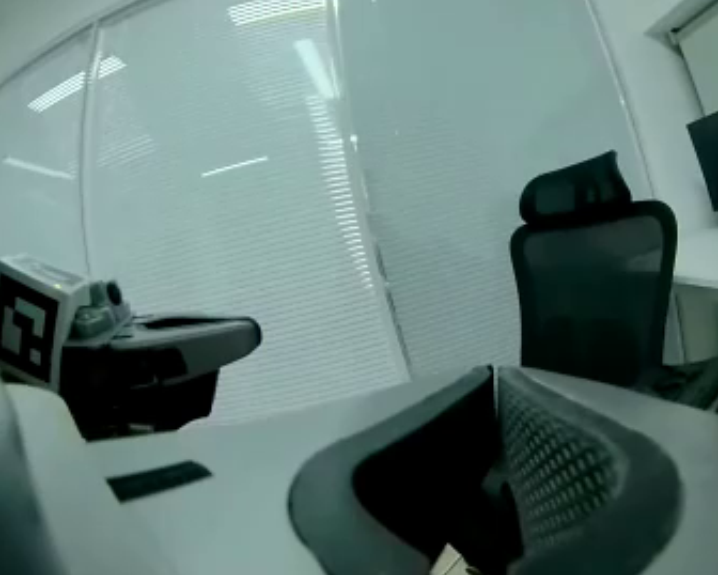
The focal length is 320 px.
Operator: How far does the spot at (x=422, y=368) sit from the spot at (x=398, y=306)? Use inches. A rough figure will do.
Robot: About 9 inches, straight-line.
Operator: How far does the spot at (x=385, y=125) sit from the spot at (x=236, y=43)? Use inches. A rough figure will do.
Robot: About 29 inches, straight-line.
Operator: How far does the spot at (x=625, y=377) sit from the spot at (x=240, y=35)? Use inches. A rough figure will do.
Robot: About 70 inches, straight-line.
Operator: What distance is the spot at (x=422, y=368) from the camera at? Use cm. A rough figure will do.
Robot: It's roughly 118 centimetres from the lens.
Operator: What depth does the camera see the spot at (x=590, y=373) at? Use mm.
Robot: 714 millimetres from the camera.
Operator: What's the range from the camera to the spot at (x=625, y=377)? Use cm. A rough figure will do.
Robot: 62 centimetres.
